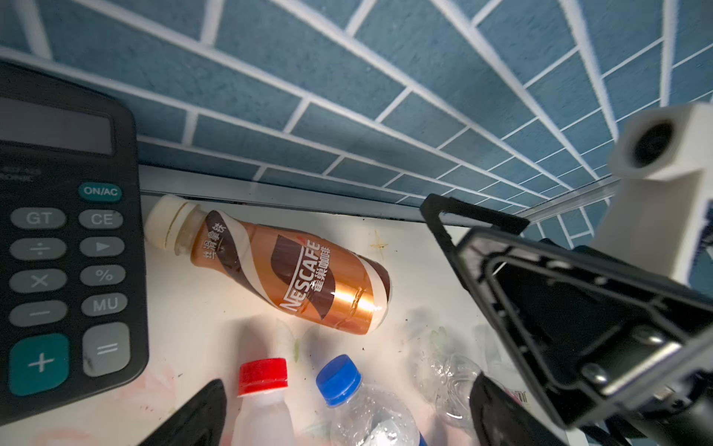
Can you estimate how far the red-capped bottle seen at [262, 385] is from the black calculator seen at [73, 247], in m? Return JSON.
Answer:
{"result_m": 0.120}
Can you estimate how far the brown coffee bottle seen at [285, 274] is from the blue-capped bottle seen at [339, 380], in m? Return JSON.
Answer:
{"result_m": 0.080}
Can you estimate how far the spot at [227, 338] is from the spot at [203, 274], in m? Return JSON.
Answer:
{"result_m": 0.045}
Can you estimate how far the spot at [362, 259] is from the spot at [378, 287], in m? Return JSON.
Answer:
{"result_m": 0.023}
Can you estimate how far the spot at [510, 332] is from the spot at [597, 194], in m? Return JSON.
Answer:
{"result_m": 0.628}
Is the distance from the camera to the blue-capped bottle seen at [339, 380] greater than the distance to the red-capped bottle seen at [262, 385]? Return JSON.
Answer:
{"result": true}
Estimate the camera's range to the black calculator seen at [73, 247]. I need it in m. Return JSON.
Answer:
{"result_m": 0.126}
